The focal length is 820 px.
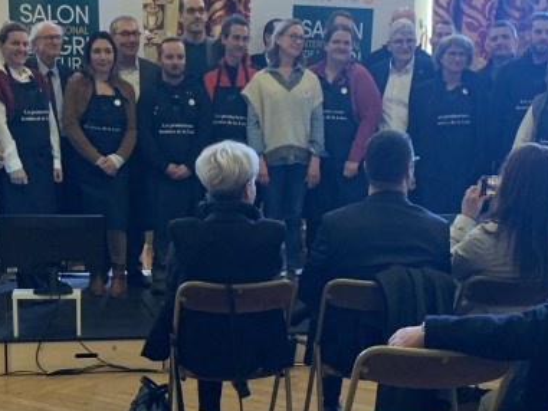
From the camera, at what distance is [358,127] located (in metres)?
4.82

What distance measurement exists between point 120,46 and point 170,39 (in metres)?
0.35

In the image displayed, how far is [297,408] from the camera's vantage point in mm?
3536

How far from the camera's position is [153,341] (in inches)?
107

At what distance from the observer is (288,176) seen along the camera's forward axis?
4.73 m

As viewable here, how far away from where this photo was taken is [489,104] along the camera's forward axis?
198 inches

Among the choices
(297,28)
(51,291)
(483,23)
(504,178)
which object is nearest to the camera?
(504,178)

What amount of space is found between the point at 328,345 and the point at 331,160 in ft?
7.04

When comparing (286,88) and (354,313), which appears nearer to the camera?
(354,313)

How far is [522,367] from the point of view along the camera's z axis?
7.17 feet

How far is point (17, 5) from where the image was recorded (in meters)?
5.11

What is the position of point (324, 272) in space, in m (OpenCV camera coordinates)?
(0.17, 0.23, 2.81)

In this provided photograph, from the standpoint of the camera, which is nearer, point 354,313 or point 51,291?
point 354,313

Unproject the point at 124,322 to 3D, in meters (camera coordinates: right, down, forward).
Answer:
(-0.76, 0.59, 4.13)

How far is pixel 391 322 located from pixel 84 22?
344 cm

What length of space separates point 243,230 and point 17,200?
2113 millimetres

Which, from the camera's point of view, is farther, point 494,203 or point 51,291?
point 51,291

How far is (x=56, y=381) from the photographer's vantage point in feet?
12.4

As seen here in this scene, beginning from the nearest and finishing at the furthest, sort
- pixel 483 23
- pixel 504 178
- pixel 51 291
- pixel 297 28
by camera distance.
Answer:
pixel 504 178 < pixel 51 291 < pixel 297 28 < pixel 483 23

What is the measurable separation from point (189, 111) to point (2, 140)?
1021 mm

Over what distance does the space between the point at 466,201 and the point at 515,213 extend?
46cm

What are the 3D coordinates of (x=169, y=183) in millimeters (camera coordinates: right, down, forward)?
(-585, -124, 4564)

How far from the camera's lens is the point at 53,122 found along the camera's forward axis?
177 inches
